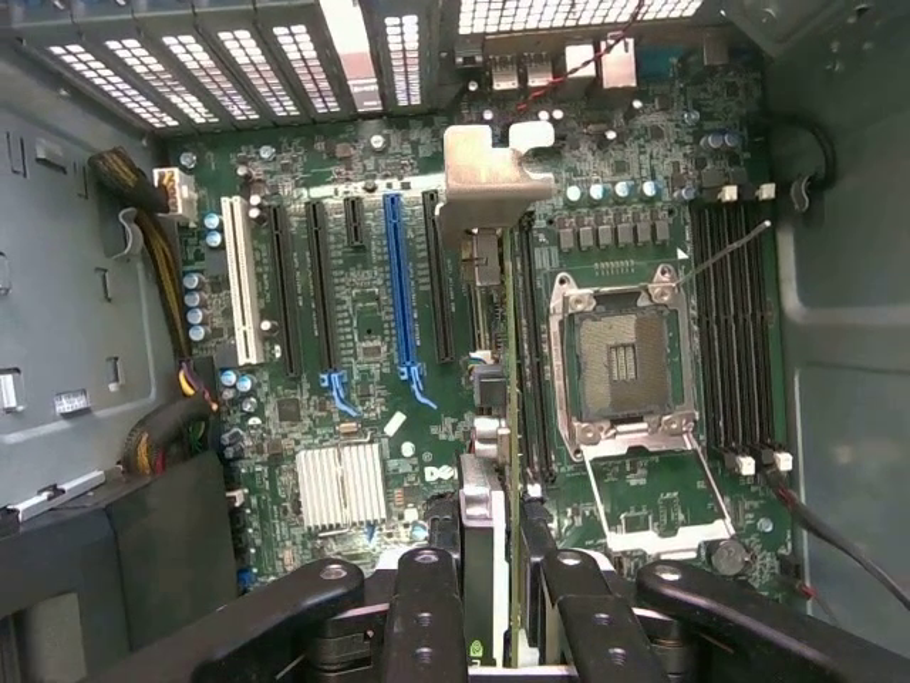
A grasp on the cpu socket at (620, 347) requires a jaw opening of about 3.0 in.
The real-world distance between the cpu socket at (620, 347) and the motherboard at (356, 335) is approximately 5.6 in.
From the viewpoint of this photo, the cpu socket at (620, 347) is 11.9 in away.
